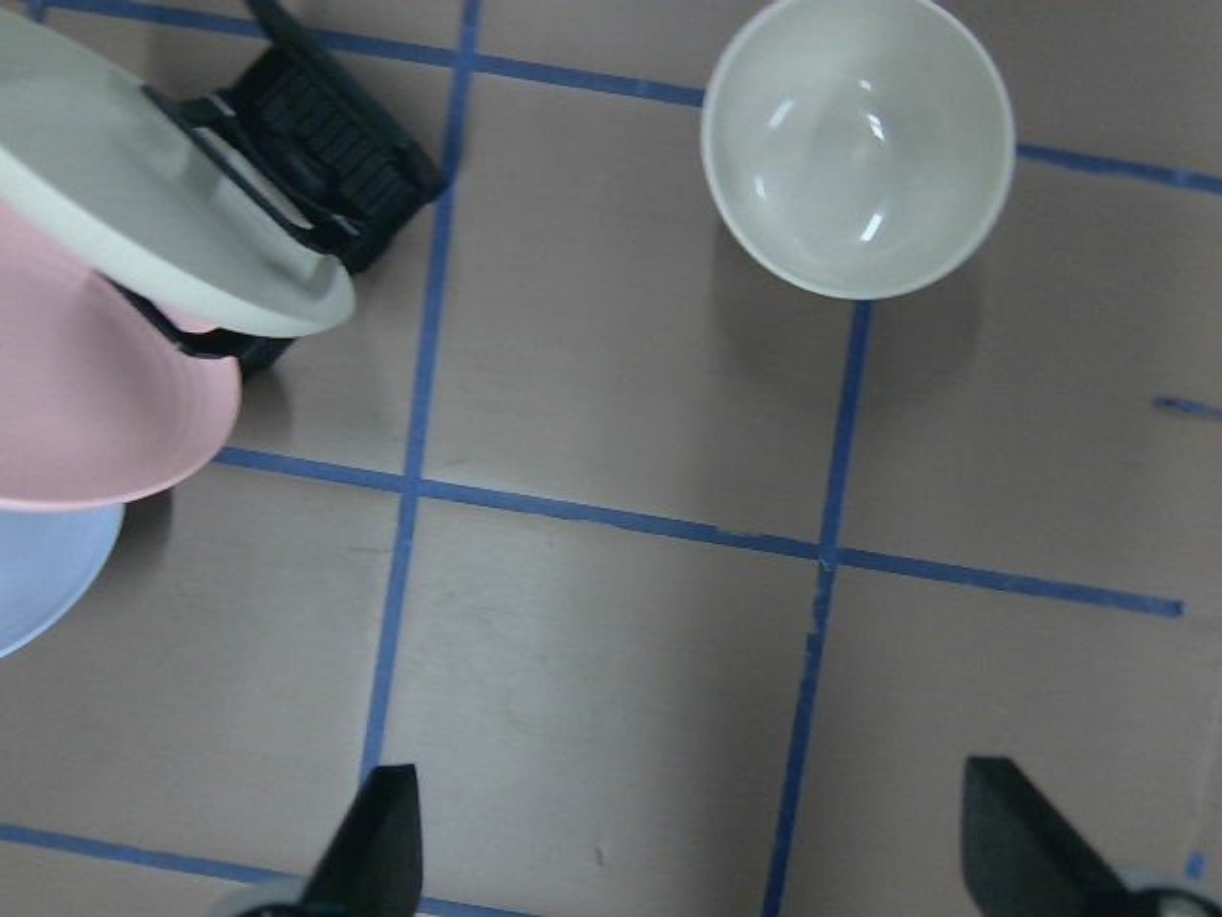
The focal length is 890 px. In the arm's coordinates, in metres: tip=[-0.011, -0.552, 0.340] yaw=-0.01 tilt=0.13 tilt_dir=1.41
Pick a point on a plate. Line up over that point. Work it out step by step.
Plate: at (96, 167)
Spot straight below the gripper: (632, 570)
Error right in the picture ≈ -0.222 m
Error up in the picture ≈ 0.188 m
Picture right, in the arm's axes = (cos(yaw), sin(yaw)) = (cos(-0.01), sin(-0.01)) = (1.000, -0.010)
Picture up, in the arm's axes = (-sin(yaw), cos(yaw)) = (0.010, 1.000)
Move = error right * picture right + error up * picture up = -0.222 * (1.000, -0.010) + 0.188 * (0.010, 1.000) = (-0.220, 0.190) m
Target = tip + move = (-0.011, -0.552) + (-0.220, 0.190) = (-0.231, -0.362) m
Distance to move = sqrt((-0.220)^2 + 0.190^2) = 0.291 m
Lined up to begin with (within 0.02 m)? 0.291 >= 0.02, so no
